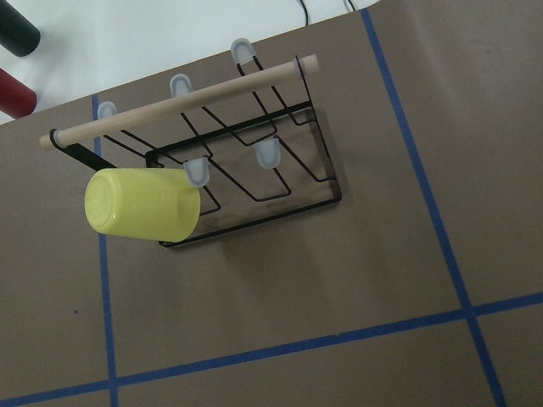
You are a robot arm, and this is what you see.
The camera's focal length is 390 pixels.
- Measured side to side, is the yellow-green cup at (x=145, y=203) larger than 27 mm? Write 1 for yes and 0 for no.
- 1
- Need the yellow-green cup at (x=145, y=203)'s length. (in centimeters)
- Somewhere around 10.1 cm.
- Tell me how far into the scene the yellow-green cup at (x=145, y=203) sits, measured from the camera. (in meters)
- About 0.344 m from the camera.
